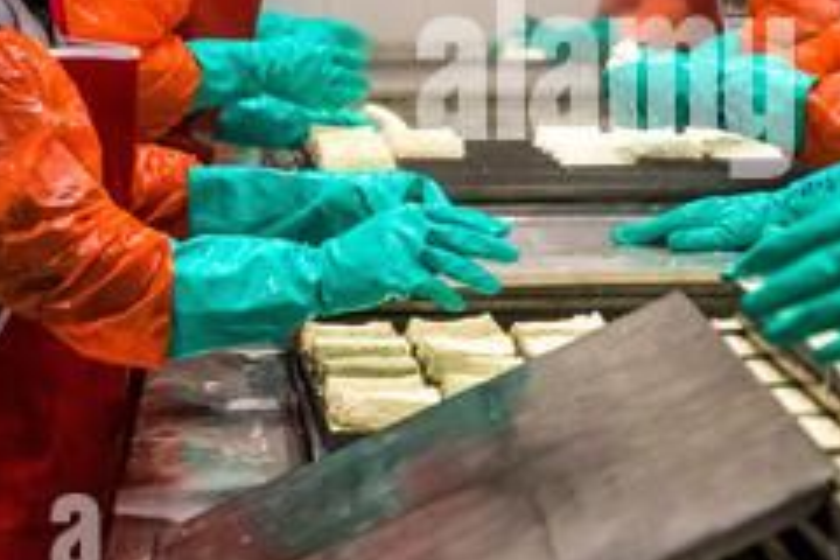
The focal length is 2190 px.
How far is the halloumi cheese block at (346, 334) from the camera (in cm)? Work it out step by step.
Edges: (300, 343), (404, 338)
Real size ≈ 14.6 cm
Apparent size = √((404 - 300)² + (343 - 338)²) = 104 px
Distance = focal length × real size / apparent size = 2190 × 14.6 / 104 = 307.4 cm
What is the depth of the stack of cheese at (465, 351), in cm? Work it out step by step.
Edges: (424, 375), (510, 336)
Real size ≈ 12.6 cm
Apparent size = √((510 - 424)² + (375 - 336)²) = 94 px
Distance = focal length × real size / apparent size = 2190 × 12.6 / 94 = 293.6 cm
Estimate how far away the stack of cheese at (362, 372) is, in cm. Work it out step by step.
Edges: (322, 423), (437, 387)
Real size ≈ 15.2 cm
Apparent size = √((437 - 322)² + (423 - 387)²) = 121 px
Distance = focal length × real size / apparent size = 2190 × 15.2 / 121 = 275.1 cm
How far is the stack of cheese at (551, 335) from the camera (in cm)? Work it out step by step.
Edges: (509, 332), (605, 321)
Real size ≈ 13.4 cm
Apparent size = √((605 - 509)² + (332 - 321)²) = 97 px
Distance = focal length × real size / apparent size = 2190 × 13.4 / 97 = 302.5 cm
